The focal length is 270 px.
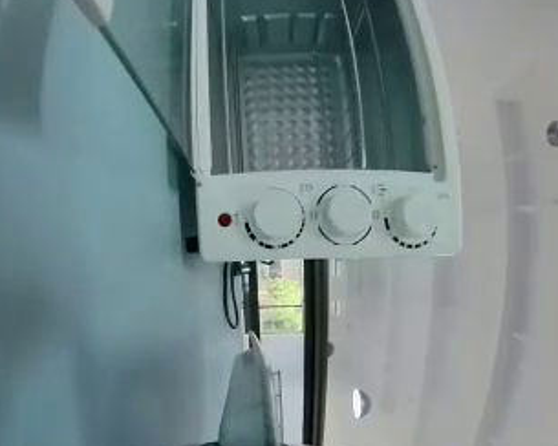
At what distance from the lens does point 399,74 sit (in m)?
0.315

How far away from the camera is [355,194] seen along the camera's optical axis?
0.250 meters

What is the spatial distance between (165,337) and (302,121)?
44.6 cm

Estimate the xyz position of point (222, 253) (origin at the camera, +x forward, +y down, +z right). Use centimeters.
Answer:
(24.5, 2.6, -5.1)

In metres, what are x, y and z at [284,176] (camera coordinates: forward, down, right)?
(0.256, -0.042, 0.005)

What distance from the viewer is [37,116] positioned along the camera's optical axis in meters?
0.093

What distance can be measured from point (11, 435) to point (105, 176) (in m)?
0.136

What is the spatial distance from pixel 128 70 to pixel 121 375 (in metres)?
0.205

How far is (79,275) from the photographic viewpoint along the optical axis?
0.361 ft

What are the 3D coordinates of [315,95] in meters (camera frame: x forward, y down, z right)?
(0.529, -0.238, 0.069)

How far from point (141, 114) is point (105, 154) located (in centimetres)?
6.7

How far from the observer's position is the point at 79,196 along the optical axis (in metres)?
0.119

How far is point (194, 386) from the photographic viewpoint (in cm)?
25.3

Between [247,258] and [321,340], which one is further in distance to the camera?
[321,340]

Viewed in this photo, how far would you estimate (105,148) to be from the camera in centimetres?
14.6

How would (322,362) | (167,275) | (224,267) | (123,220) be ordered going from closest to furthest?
(123,220) < (167,275) < (224,267) < (322,362)

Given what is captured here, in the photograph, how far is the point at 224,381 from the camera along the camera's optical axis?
0.393m

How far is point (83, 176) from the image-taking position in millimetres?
123

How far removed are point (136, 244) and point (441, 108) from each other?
0.981 ft

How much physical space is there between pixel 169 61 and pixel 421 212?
27.4cm

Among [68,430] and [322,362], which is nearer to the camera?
[68,430]

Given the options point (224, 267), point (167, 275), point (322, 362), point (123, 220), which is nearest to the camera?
point (123, 220)

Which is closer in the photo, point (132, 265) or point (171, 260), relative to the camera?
point (132, 265)
